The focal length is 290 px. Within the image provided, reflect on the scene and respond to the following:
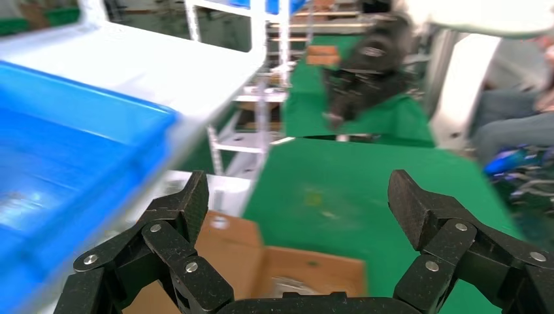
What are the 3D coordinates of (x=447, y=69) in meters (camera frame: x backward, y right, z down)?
(-1.644, 0.991, -0.533)

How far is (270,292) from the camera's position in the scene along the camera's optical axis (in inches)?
20.52

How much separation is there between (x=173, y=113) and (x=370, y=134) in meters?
1.26

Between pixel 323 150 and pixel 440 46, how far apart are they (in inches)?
52.62

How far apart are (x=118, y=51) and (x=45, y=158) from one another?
17.06 inches

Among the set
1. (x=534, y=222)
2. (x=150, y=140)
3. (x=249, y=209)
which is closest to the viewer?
(x=150, y=140)

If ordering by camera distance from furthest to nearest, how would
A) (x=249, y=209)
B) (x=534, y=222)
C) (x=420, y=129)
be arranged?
(x=534, y=222), (x=420, y=129), (x=249, y=209)

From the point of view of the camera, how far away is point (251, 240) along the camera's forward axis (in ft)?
1.76

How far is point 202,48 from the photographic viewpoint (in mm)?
729

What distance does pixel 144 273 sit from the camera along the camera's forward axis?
0.10 m

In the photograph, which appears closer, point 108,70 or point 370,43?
point 370,43

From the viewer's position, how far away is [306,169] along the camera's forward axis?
31.31 inches

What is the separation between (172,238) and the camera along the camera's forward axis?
9.9cm

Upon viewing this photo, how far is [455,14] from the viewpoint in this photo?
496 millimetres

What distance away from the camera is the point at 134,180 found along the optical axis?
0.31 meters

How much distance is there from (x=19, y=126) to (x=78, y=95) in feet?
0.35

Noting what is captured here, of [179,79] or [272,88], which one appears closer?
[179,79]

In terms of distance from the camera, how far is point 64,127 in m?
0.40

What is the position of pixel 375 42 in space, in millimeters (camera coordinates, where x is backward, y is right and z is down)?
(-352, 121, -146)

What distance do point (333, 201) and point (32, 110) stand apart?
59.5cm

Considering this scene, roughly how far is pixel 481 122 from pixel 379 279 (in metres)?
1.70

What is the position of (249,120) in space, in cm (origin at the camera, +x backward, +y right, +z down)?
(-199.1, -20.0, -28.3)

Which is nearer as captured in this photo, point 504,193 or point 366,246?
point 366,246
